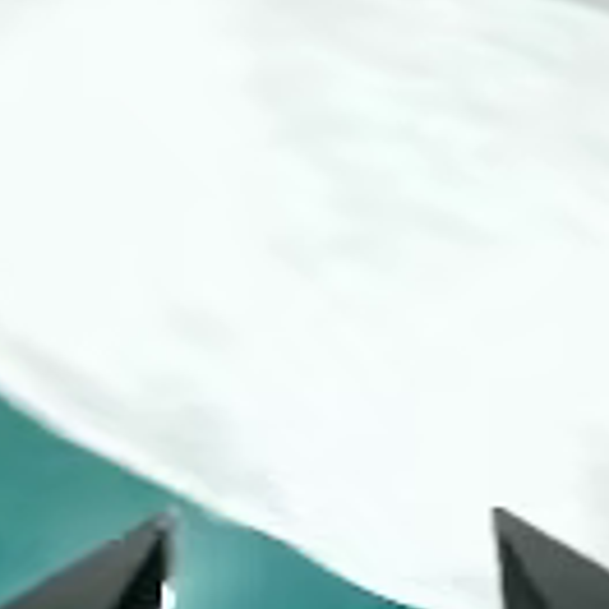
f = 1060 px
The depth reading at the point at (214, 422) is 309 millimetres.
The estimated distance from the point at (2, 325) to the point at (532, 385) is 179 millimetres.
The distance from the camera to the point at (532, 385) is 259 millimetres.
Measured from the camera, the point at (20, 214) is 337 millimetres away.
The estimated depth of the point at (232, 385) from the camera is 305 millimetres.
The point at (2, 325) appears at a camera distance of 347 millimetres.
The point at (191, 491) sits 316 millimetres from the camera.
